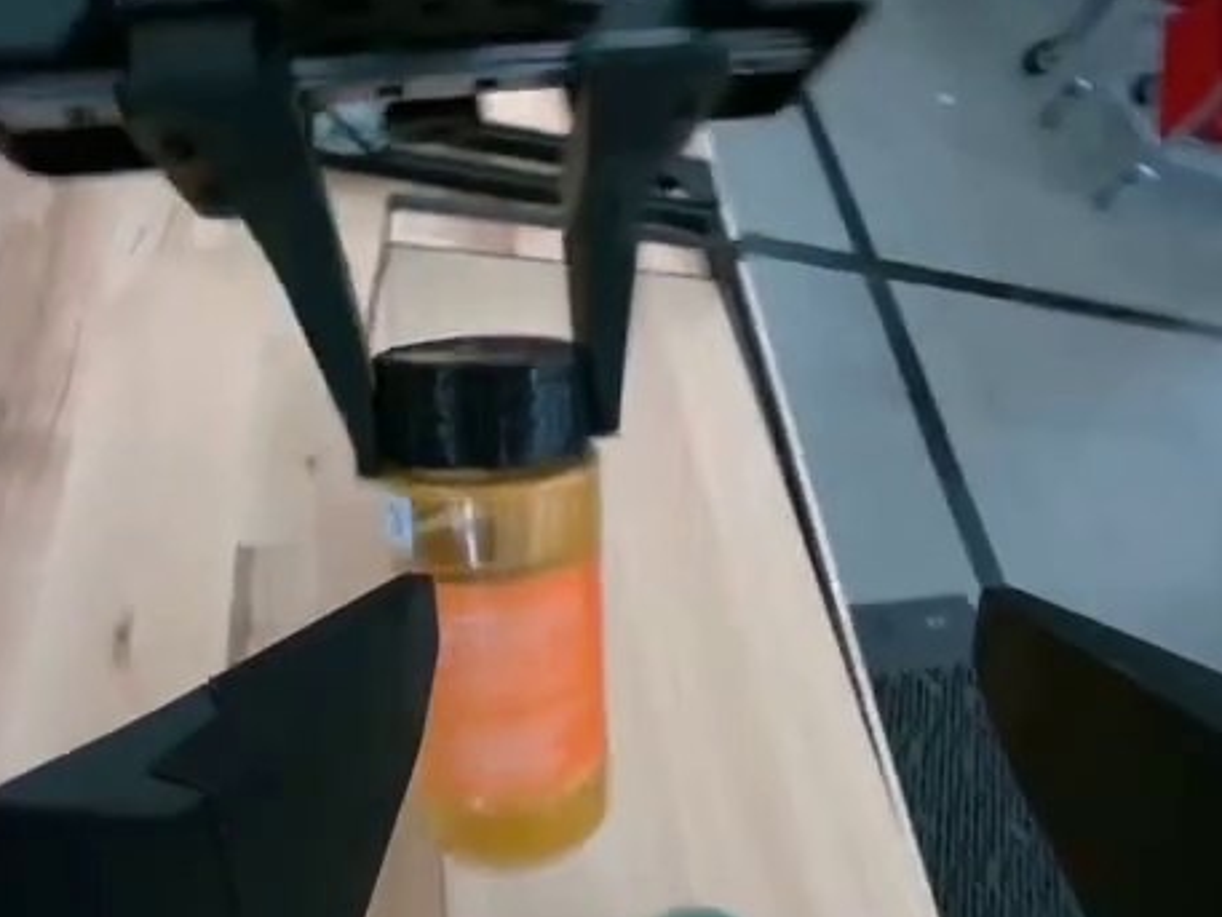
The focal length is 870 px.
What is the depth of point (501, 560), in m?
0.17
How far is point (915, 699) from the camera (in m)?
0.77
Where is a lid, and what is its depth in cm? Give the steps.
Position in the image: (479, 397)
Edge pixels: (378, 403), (584, 403)
Span in the image = 584 − 378 = 206 px
Actual span ≈ 4.0 cm
Depth = focal length × actual span / span in the image = 870 × 4.0 / 206 = 16.9 cm
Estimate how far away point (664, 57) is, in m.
0.17
